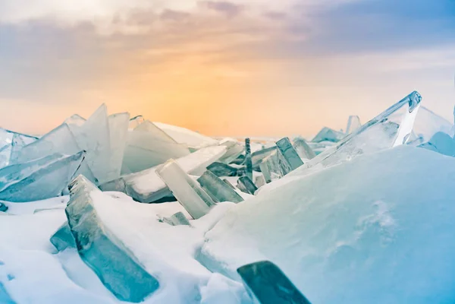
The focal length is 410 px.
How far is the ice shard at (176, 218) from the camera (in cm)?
155.8
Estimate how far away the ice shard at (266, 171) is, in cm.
262.9
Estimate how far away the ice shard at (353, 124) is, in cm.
473.0
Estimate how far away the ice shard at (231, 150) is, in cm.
334.7
